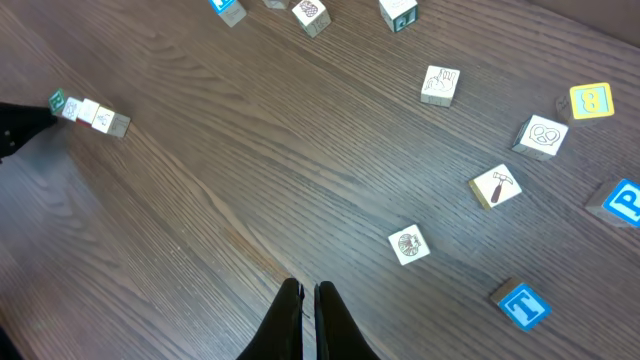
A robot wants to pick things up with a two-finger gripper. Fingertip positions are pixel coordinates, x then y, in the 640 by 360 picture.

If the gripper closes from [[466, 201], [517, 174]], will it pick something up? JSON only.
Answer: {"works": true}

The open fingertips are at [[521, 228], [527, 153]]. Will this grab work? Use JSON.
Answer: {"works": false, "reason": "slips"}

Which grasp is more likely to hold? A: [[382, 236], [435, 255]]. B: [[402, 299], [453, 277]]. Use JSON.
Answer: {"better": "A", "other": "misses"}

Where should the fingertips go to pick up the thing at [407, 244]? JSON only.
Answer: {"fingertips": [[386, 253], [432, 232]]}

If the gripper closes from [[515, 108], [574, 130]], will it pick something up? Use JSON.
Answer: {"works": false, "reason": "blocked"}

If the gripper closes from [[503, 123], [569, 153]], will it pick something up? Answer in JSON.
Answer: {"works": true}

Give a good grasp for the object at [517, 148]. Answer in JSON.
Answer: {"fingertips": [[505, 131], [564, 152]]}

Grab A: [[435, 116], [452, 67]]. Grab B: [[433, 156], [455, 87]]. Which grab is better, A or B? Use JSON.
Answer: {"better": "A", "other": "finger_hits_object"}

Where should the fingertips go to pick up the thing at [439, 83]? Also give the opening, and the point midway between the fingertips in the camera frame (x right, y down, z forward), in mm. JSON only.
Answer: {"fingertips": [[414, 86], [464, 95]], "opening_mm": 51, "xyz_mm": [126, -91, 336]}

